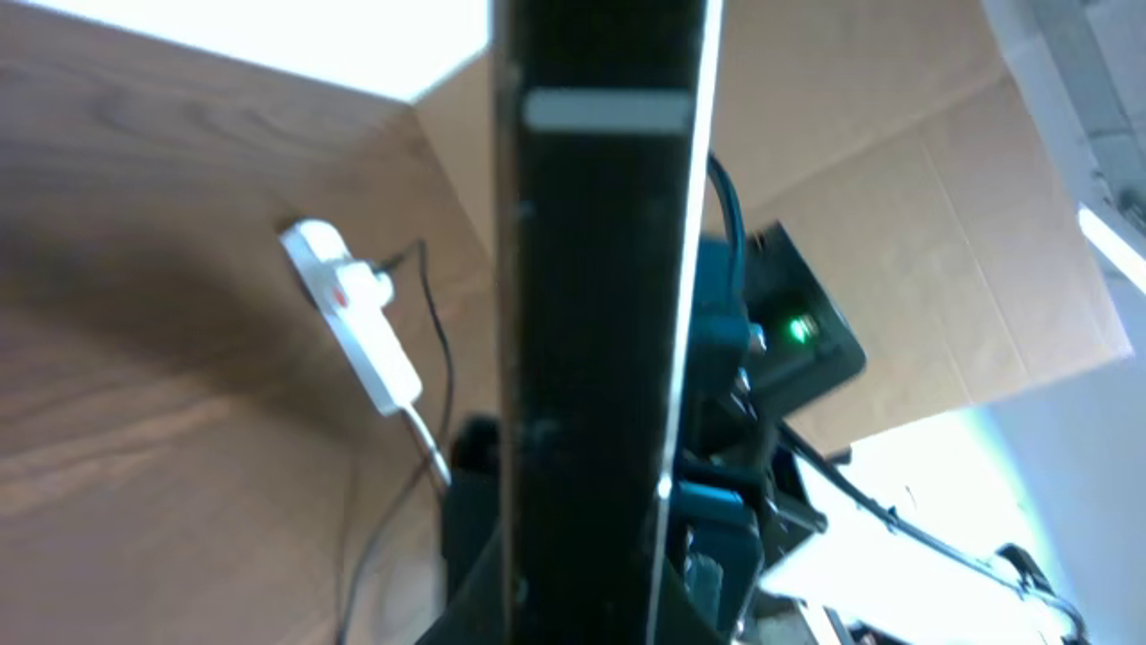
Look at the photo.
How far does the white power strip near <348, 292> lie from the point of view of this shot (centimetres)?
~55.3 centimetres.
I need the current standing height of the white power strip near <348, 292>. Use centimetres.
~5.8 centimetres.
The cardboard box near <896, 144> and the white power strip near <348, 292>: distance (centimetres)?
~71.3 centimetres.
